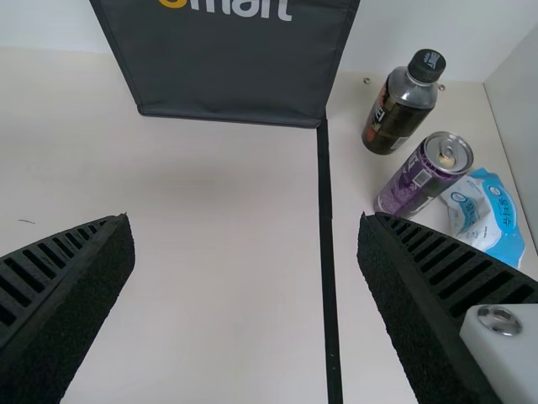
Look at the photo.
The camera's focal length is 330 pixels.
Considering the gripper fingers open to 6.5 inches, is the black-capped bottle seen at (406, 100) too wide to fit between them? No
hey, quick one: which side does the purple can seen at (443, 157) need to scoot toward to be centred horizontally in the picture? left
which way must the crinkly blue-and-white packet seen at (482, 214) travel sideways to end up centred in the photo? left
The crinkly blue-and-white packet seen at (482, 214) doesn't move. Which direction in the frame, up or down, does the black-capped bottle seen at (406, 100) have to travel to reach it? down
